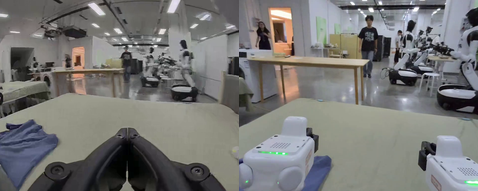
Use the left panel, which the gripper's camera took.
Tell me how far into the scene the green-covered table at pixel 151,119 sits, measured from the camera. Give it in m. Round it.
Its depth is about 0.67 meters.
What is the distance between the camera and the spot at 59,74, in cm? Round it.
Maybe 227 centimeters.
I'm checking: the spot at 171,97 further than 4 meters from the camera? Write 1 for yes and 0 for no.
0
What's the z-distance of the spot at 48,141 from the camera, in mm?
It's 410 millimeters away.
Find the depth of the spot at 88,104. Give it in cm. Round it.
I'd estimate 97 centimeters.
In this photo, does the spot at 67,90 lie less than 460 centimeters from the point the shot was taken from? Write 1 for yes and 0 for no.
1
